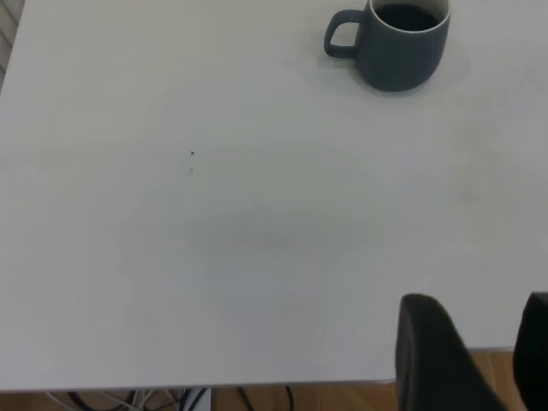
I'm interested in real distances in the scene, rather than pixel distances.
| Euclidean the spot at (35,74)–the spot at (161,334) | 13.8 in |
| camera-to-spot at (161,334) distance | 19.0 in |
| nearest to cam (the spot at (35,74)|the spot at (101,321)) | the spot at (101,321) |
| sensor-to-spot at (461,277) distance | 19.6 in |
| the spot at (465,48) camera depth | 24.2 in |
